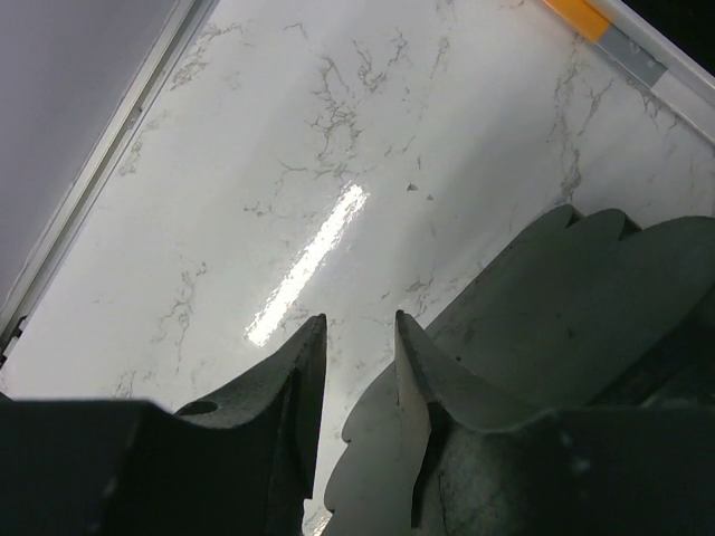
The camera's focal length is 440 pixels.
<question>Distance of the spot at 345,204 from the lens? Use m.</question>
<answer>0.296 m</answer>
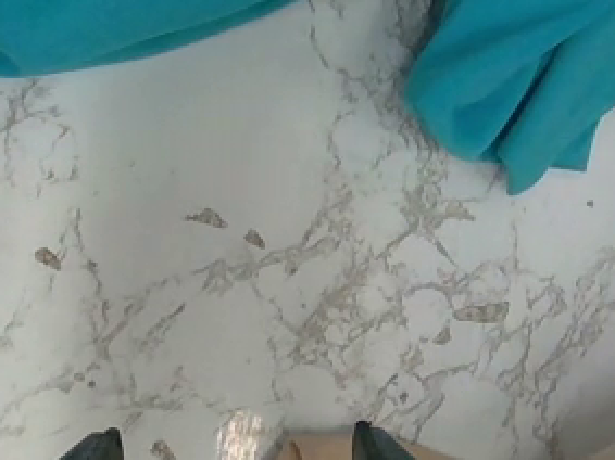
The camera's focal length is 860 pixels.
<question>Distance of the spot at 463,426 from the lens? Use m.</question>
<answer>0.364 m</answer>
